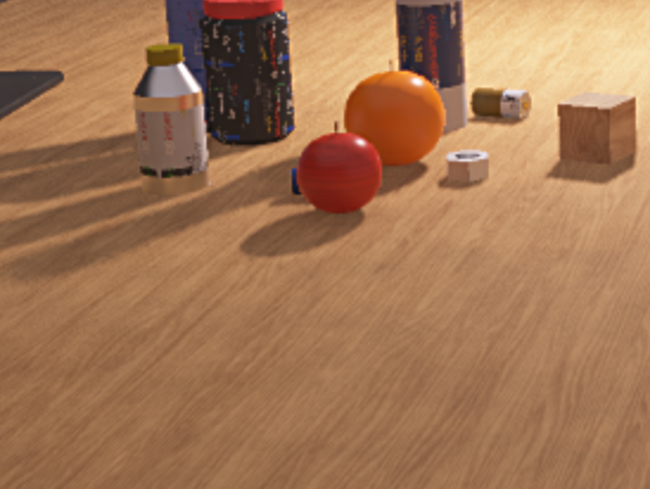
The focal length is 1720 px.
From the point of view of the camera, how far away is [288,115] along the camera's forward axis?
5.023 feet

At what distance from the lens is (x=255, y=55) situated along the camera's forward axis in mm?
1496

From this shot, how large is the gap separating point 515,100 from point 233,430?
2.292 feet

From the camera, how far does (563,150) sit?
55.59 inches

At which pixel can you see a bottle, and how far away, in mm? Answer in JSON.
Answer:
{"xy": [169, 124], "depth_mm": 1365}

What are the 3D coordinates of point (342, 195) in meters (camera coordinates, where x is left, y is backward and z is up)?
(-0.013, -1.274, 0.036)

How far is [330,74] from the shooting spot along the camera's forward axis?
5.910 feet

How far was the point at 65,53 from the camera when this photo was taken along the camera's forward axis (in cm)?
201.8

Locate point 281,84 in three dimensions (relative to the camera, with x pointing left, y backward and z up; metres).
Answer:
(0.039, -1.516, 0.142)

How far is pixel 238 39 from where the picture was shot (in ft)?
4.889

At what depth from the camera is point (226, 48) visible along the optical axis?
1.496m

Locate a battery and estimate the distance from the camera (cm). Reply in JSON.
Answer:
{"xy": [501, 103], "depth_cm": 155.2}

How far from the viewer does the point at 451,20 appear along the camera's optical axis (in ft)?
4.932
